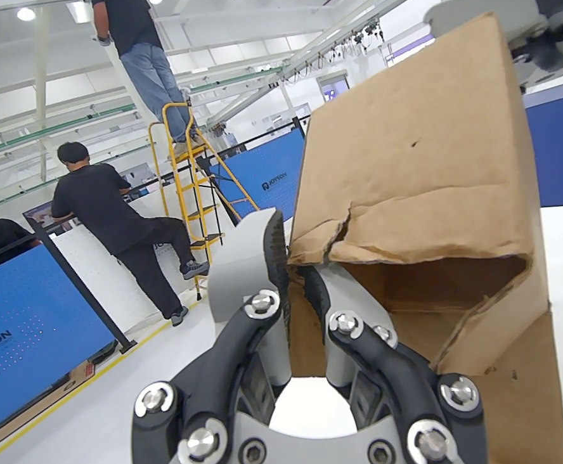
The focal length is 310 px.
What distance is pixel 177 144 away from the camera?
8.723ft

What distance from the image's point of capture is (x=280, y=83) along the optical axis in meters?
6.306

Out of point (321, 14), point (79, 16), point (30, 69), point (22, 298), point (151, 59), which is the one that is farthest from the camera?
point (321, 14)

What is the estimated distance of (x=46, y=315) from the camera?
2.307 m

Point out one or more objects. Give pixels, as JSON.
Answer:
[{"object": "cardboard carton", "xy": [416, 165]}]

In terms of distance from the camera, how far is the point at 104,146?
6463 millimetres

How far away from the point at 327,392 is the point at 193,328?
2192mm

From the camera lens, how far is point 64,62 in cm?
508.3

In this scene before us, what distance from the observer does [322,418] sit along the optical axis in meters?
0.361

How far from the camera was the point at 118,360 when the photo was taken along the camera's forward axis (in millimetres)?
2434

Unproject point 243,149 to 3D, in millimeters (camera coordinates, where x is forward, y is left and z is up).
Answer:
(3492, 424, 917)

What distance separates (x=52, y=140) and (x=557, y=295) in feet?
24.759

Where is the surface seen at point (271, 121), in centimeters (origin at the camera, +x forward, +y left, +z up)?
(653.5, 20.2, 233.3)

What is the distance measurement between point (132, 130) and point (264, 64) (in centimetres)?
303.8

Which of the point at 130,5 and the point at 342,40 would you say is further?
the point at 342,40

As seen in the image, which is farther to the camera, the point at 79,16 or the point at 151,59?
the point at 79,16

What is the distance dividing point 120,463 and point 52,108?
20.074 feet

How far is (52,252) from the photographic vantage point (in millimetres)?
2376
